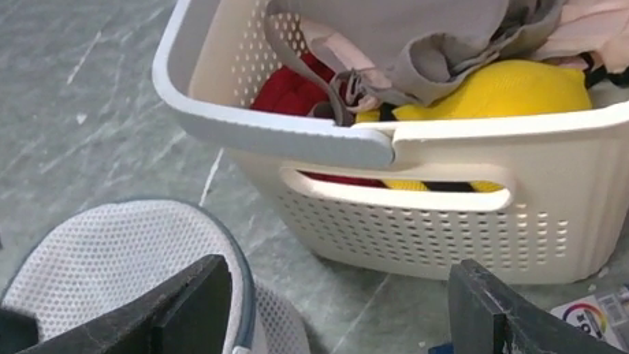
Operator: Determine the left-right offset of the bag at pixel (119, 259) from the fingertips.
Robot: About 133 millimeters to the left.
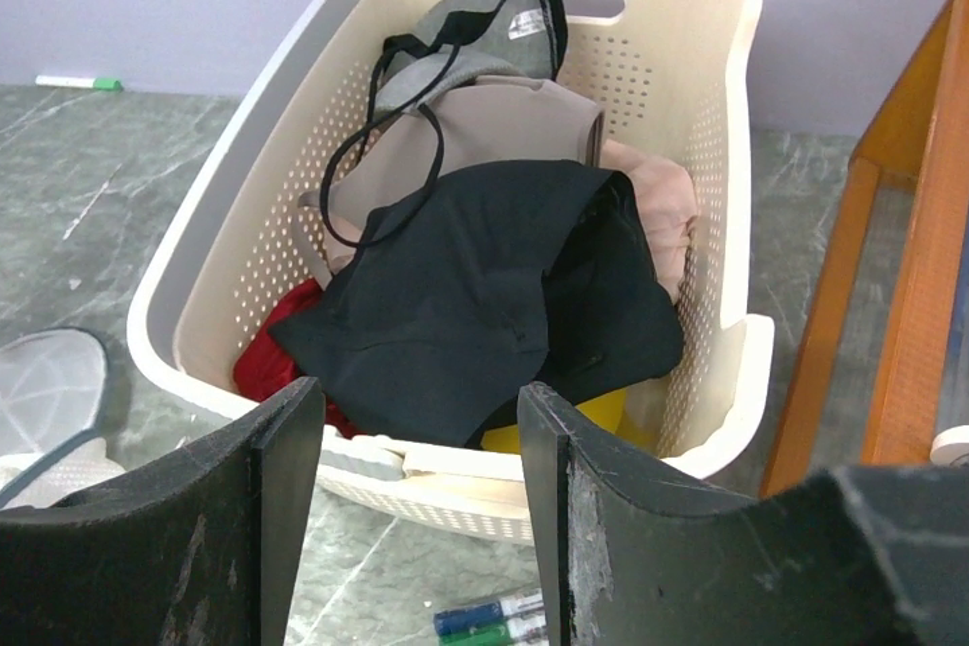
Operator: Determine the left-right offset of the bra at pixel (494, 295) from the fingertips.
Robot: About 28 millimeters to the right.
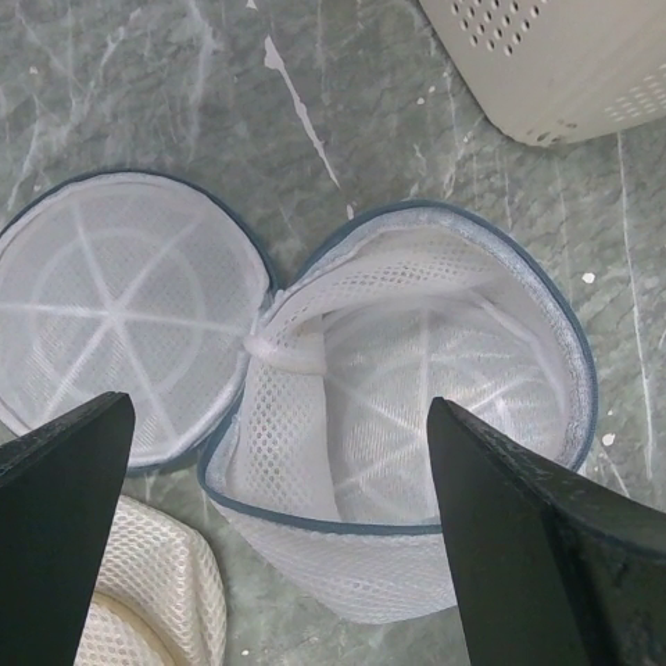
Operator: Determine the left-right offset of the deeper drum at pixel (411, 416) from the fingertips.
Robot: About 64 millimeters to the right.
